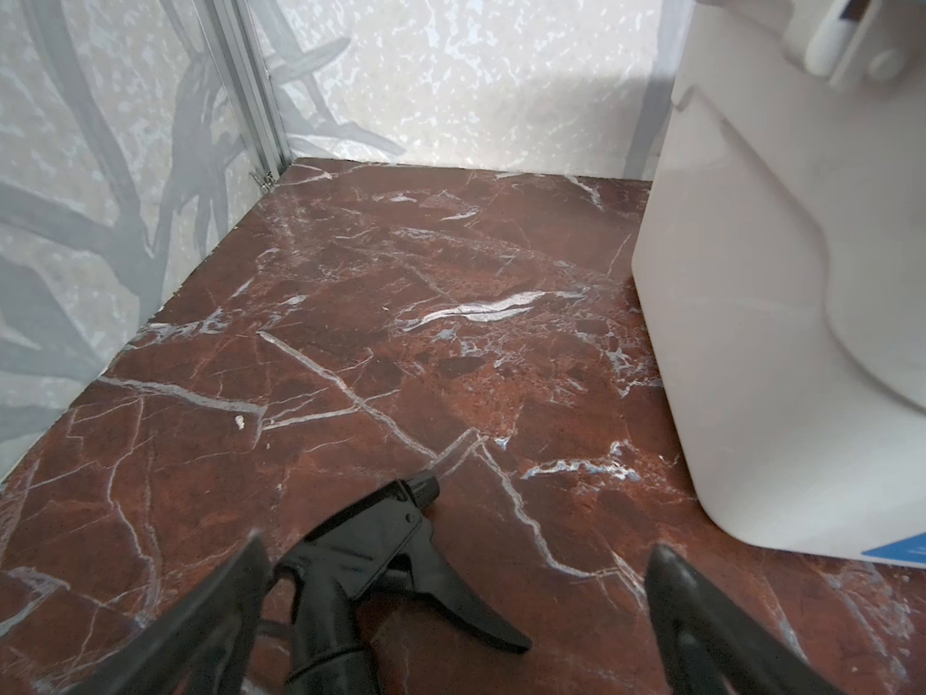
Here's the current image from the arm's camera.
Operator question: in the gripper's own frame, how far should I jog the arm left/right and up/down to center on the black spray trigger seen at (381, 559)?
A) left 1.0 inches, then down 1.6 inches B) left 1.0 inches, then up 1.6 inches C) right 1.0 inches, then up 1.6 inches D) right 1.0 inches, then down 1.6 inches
A
